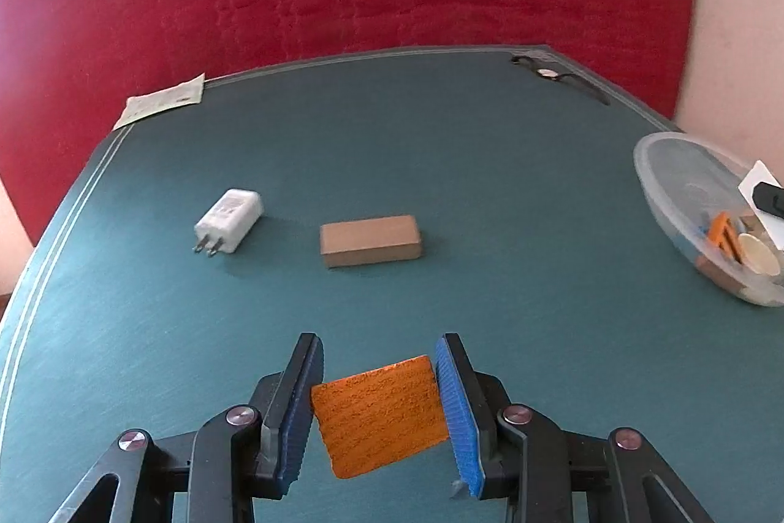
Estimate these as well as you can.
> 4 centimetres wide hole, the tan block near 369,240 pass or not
Yes
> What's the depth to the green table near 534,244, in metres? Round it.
0.24 metres
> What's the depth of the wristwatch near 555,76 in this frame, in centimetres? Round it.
47 centimetres
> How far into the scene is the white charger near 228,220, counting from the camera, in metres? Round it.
0.23 metres
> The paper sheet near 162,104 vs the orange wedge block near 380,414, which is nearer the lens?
The orange wedge block
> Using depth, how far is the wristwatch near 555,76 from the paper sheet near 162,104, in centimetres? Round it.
57 centimetres
